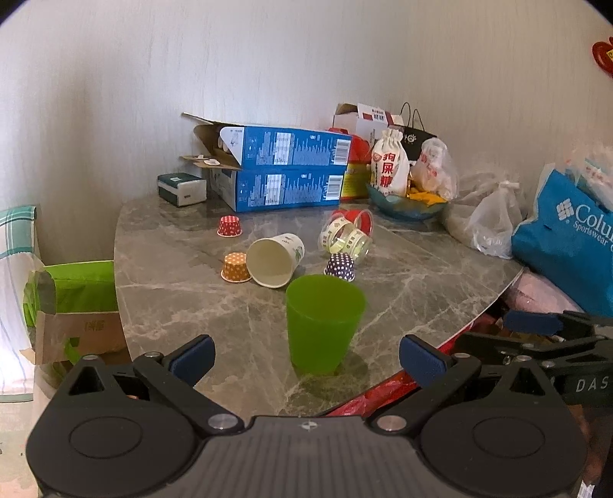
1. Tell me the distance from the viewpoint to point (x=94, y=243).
67.7 cm or so.
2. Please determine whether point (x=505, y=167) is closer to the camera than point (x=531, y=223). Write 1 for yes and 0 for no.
0
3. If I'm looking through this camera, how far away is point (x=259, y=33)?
Somewhere near 64.6 cm.
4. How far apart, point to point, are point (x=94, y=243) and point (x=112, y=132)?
That's roughly 32.9 cm.
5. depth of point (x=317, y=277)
Roughly 28.5 cm from the viewpoint.
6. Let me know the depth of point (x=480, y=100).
Depth: 80.2 cm.
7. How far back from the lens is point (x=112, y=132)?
Its depth is about 57.4 cm.
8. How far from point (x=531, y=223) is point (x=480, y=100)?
Around 57.9 cm, point to point.
